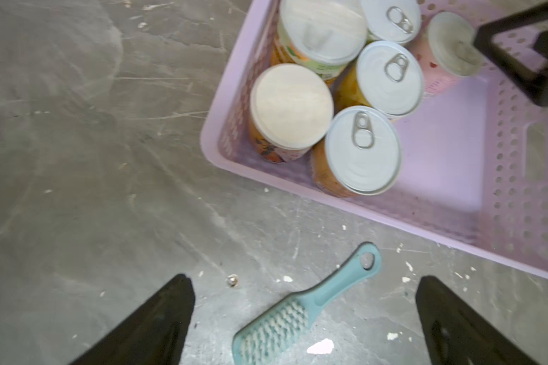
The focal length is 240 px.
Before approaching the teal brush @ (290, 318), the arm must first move 9 millimeters left and 132 millimeters down.
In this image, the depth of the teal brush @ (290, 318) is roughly 213 millimeters.
